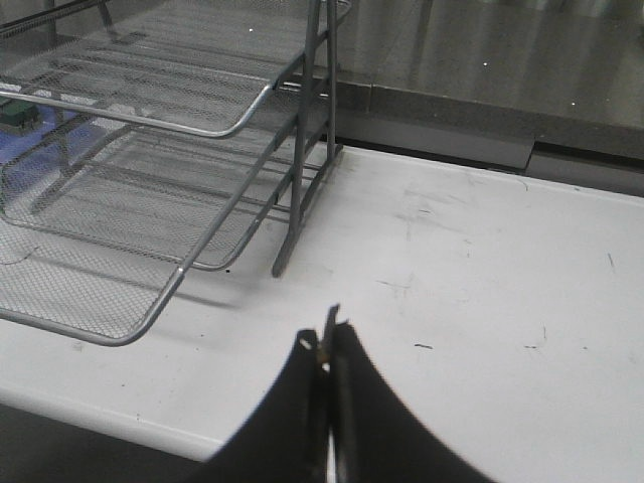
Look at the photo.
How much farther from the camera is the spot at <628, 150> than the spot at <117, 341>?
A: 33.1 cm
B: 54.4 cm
A: 33.1 cm
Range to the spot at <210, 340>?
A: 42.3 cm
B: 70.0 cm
A: 42.3 cm
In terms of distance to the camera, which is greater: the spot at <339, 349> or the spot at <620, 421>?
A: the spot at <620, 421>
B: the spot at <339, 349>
A: the spot at <620, 421>
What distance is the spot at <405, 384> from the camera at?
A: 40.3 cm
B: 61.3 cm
A: 40.3 cm
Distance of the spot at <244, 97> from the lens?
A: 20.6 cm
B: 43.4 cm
B: 43.4 cm
